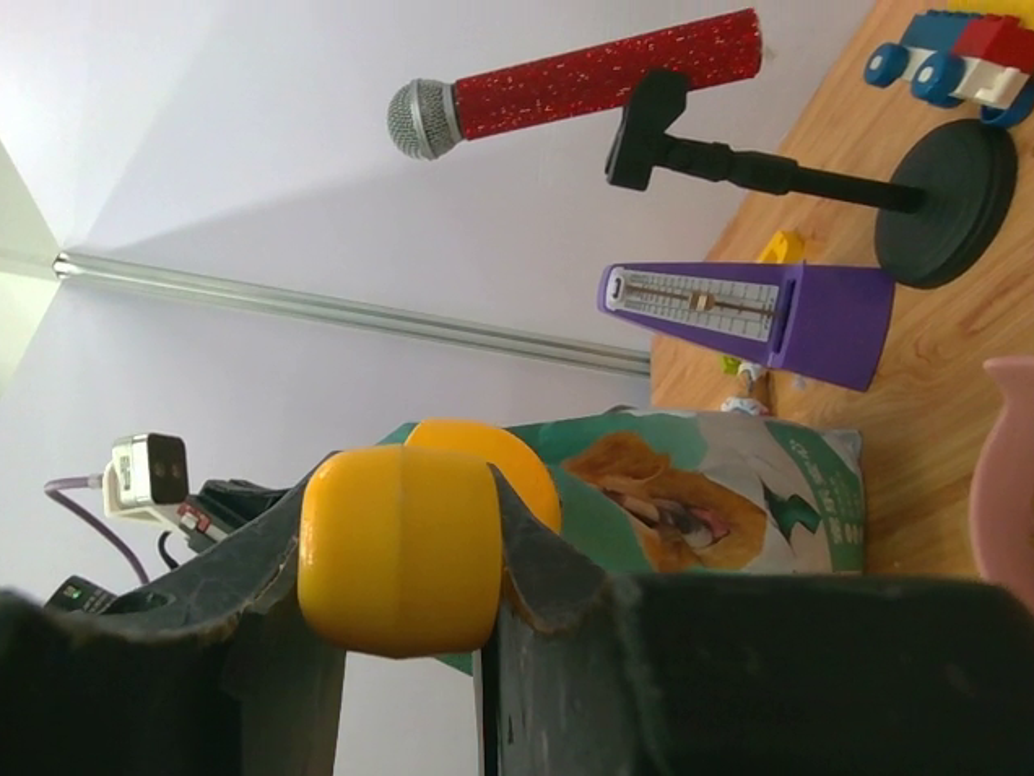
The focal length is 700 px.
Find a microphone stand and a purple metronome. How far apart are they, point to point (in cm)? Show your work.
Microphone stand: pixel (942, 204), depth ≈ 44.0 cm
Purple metronome: pixel (794, 318), depth ≈ 51.4 cm
Offset in the image plane ≈ 8.8 cm
Depth offset = 51.4 - 44.0 = 7.4 cm
Distance = √(offset in the image plane² + depth offset²) = √(8.8² + 7.4²) = 11.5 cm
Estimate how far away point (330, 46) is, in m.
0.721
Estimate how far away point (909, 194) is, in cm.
45.5
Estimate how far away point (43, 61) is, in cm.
79.6
